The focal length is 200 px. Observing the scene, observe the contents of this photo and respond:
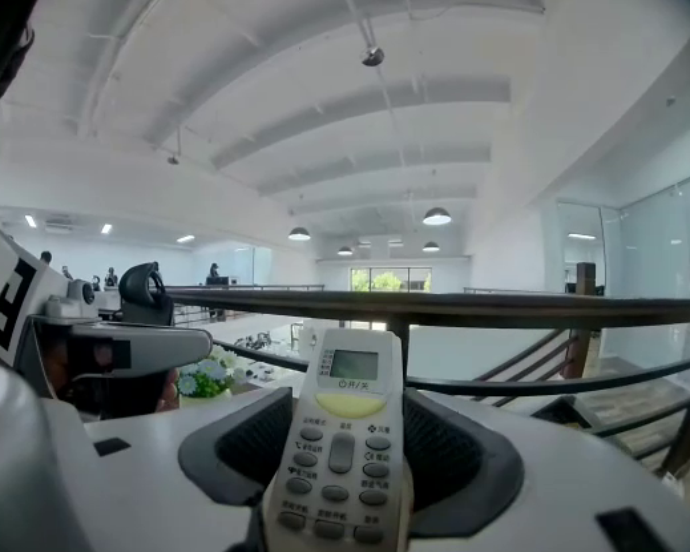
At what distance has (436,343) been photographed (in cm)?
177.4

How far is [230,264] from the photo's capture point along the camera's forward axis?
5.86m

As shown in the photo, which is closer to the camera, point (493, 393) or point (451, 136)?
point (493, 393)

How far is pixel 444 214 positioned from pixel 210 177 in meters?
5.29

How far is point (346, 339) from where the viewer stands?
110 millimetres

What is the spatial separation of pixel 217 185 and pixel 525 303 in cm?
614.9

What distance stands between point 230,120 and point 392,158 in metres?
3.23

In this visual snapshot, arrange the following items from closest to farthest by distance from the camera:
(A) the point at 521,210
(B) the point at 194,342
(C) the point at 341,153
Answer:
(B) the point at 194,342, (A) the point at 521,210, (C) the point at 341,153

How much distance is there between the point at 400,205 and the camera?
217.26 inches

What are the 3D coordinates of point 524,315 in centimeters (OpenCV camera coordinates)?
(39.9, 8.1, 35.4)

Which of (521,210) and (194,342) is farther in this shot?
(521,210)

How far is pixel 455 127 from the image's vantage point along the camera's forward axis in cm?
285.5

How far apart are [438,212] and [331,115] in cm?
248.2

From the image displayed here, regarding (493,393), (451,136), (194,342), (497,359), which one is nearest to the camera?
(194,342)

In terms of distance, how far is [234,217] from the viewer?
16.801 ft

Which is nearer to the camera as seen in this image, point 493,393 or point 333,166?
point 493,393

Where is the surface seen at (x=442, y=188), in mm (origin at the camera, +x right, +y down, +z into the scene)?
(2489, -2303, 4759)

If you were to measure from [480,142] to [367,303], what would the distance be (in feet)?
14.74

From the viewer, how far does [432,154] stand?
145.46 inches

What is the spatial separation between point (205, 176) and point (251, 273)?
2945 mm

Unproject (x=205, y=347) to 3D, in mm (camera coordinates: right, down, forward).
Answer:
(-110, 55, 134)

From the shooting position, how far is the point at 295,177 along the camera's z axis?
15.841ft

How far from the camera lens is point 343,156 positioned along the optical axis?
4056mm
